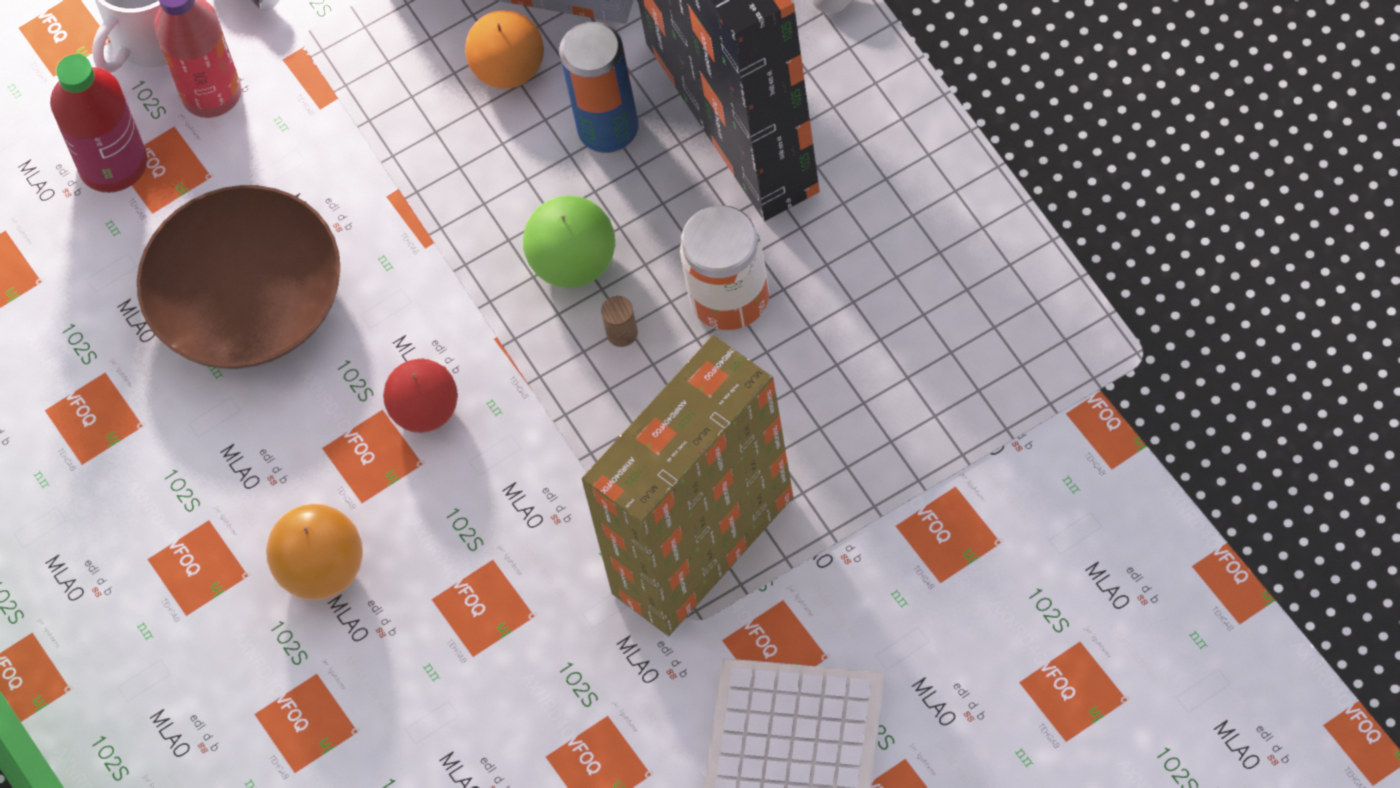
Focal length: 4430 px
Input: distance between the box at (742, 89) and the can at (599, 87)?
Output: It's about 0.18 metres.
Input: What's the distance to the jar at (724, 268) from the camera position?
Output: About 3.59 metres.
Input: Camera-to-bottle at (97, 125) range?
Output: The bottle at (97, 125) sits about 3.70 metres away.
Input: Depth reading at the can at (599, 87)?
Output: It's 3.67 metres away.
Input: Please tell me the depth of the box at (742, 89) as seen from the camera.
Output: The box at (742, 89) sits about 3.53 metres away.
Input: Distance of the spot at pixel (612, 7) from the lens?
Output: Depth: 3.81 metres.
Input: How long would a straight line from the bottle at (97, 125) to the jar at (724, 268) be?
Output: Roughly 0.55 metres.
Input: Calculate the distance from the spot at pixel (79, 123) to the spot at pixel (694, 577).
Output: roughly 0.66 metres
